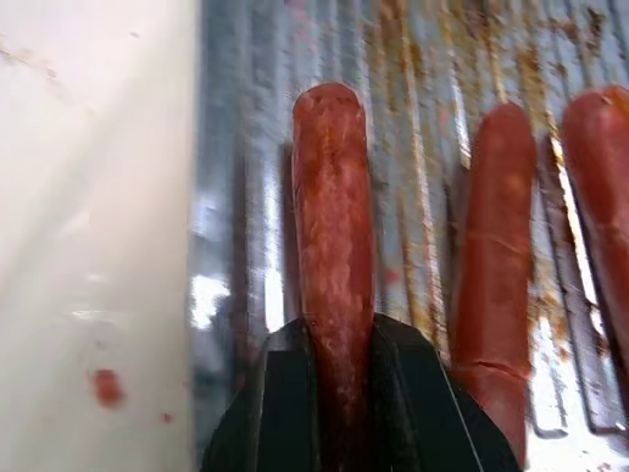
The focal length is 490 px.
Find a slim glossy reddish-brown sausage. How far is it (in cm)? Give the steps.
Pixel: (491, 323)
Edges: (460, 281), (528, 283)
Apparent span = √((528 − 460)² + (283 − 281)²) = 68 px
Real span ≈ 1.4 cm
Distance = focal length × real span ÷ apparent span = 490 × 1.4 ÷ 68 = 10.1 cm
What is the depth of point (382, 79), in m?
0.13
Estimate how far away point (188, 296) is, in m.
0.12
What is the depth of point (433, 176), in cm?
12.3
